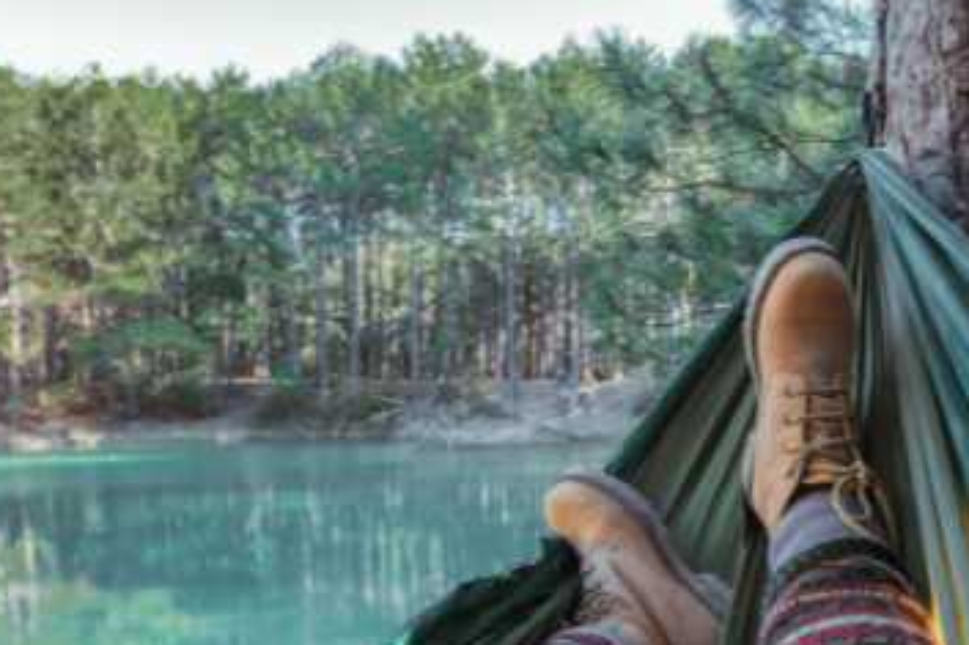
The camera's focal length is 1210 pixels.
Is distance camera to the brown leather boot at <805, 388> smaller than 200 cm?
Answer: Yes.
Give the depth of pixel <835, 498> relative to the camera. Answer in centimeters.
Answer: 97.0
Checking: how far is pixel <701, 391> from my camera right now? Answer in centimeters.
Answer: 125.3
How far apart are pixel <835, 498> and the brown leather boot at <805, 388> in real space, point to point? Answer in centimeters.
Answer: 12.0
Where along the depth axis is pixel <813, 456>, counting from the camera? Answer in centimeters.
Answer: 101.3
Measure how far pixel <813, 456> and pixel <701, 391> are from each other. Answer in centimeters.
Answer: 26.0
